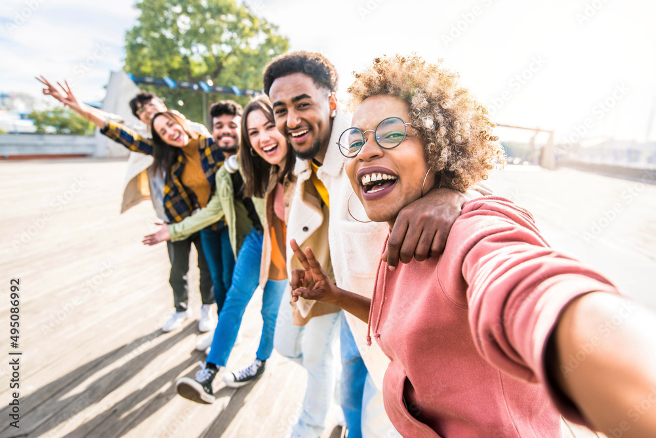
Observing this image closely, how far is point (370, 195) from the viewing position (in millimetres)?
1048

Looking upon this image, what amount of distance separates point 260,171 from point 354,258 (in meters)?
1.16

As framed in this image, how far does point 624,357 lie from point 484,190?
851 millimetres

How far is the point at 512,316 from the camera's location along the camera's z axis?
1.59ft

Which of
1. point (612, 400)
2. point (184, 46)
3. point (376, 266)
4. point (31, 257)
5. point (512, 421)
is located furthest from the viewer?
point (184, 46)

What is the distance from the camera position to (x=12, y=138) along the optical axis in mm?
12711

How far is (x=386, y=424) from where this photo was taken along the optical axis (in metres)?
1.64

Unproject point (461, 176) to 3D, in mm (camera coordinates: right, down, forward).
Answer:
(423, -133, 1024)

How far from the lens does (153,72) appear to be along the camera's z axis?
19.9 meters

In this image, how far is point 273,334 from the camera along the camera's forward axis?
2.40 m

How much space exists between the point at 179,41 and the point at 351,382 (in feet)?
74.6

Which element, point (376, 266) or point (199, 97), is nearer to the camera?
point (376, 266)

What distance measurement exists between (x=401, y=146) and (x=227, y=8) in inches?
890

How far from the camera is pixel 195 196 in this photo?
9.49ft

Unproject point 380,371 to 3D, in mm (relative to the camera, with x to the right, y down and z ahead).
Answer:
(251, 724, 1537)

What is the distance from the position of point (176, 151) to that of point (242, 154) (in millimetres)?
989

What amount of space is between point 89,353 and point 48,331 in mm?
557

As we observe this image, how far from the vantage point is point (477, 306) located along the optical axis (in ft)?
1.80

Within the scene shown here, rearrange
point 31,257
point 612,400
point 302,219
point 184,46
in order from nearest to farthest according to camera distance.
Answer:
1. point 612,400
2. point 302,219
3. point 31,257
4. point 184,46

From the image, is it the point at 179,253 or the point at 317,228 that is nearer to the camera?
the point at 317,228

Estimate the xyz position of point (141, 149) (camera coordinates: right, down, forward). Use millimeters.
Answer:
(-1696, -632, 2938)

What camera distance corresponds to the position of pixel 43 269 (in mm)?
3857

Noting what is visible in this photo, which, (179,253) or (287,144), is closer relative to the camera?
(287,144)
